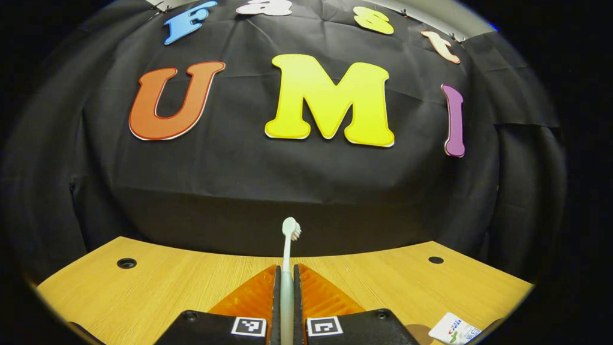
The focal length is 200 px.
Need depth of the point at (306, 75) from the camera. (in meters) ~0.469 meters
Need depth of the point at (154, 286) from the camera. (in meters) ~0.206 meters
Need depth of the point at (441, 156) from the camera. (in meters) ~0.509 meters
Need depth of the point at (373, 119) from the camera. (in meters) ~0.490 meters
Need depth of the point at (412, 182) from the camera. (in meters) ~0.498 meters
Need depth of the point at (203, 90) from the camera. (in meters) ~0.429 meters
